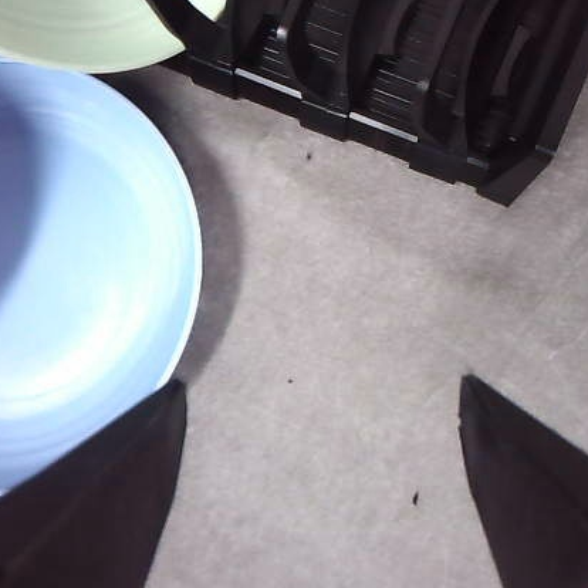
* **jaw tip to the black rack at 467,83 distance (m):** 0.200
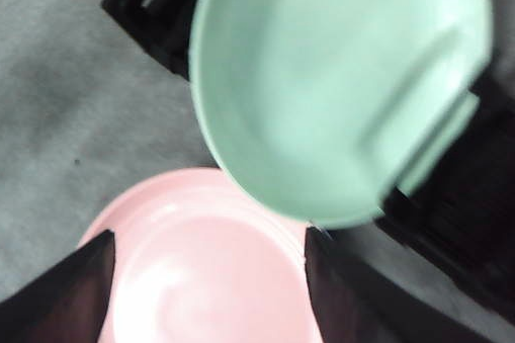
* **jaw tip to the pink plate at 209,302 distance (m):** 0.220
